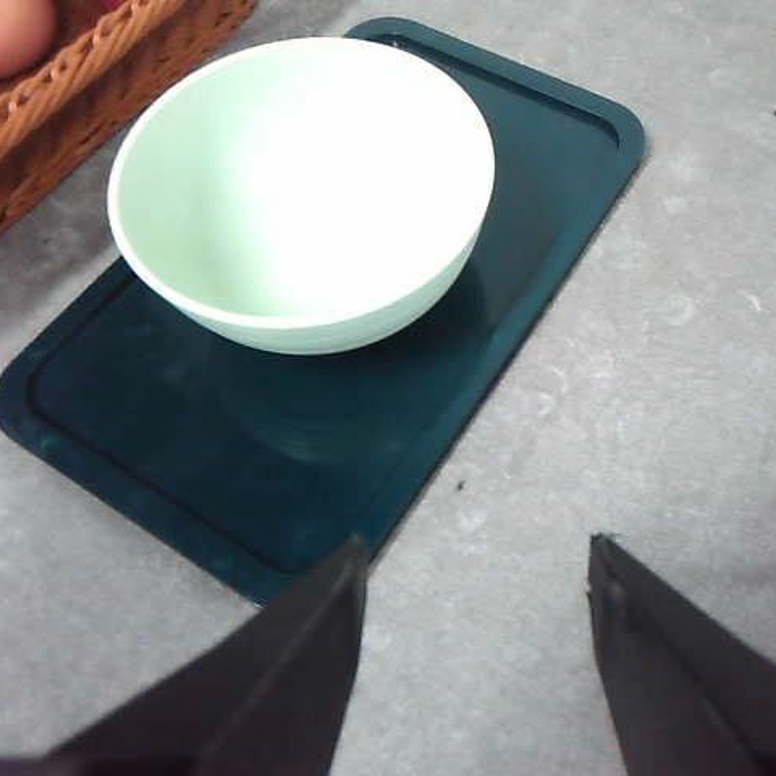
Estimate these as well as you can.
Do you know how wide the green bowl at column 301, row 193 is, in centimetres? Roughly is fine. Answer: 13
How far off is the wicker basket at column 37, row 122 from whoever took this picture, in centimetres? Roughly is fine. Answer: 27
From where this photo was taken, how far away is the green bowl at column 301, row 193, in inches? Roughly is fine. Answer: 12
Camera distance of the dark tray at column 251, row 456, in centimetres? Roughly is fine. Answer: 27
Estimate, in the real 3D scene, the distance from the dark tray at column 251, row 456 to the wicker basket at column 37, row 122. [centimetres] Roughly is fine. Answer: 14
